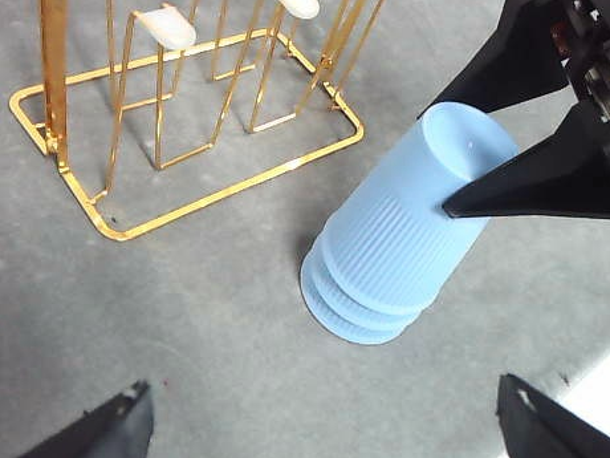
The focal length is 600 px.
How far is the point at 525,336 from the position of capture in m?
0.438

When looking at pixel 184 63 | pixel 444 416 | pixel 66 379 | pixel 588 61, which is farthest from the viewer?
pixel 184 63

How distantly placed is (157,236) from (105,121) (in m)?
0.096

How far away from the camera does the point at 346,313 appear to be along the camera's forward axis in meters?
0.367

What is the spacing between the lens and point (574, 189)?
9.85 inches

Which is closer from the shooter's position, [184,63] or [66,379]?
[66,379]

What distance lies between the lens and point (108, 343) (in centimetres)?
34.0

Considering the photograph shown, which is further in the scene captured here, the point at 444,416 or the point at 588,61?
the point at 444,416

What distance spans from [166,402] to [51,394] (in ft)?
0.192

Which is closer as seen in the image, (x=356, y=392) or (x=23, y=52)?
(x=356, y=392)

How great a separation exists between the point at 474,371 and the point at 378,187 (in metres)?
0.167

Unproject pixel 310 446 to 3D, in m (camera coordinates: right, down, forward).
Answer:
(0.003, 0.126, 0.344)

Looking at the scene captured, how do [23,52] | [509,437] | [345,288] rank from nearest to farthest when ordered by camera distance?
[509,437]
[345,288]
[23,52]

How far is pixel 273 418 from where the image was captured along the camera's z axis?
13.63 inches

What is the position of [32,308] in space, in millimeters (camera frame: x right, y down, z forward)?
(-150, 44, 338)

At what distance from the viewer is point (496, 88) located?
1.037ft

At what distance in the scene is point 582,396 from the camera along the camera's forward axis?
42.4 centimetres

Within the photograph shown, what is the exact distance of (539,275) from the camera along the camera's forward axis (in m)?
0.476

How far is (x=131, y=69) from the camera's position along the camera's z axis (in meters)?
0.456

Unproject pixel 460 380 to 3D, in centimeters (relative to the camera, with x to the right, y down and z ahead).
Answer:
(10.5, 10.2, 40.0)

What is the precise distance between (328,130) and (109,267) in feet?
0.687

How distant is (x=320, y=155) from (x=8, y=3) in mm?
250
